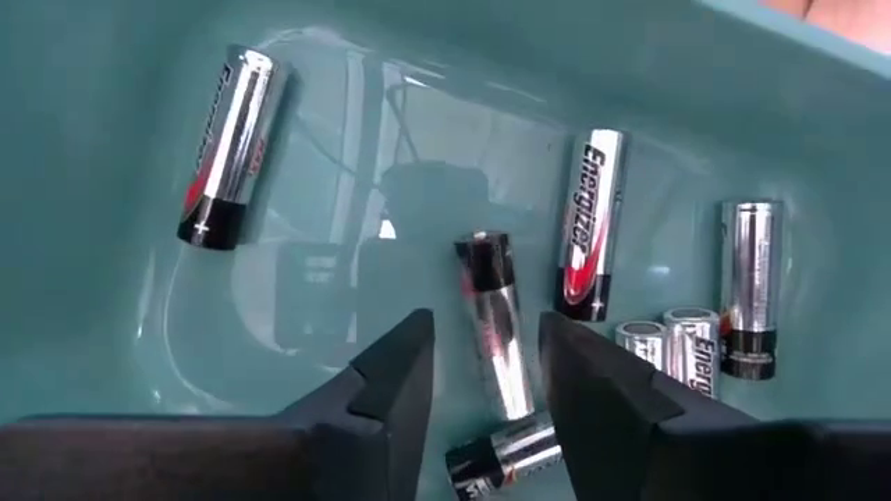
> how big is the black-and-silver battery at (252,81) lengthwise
About 5.0 cm.
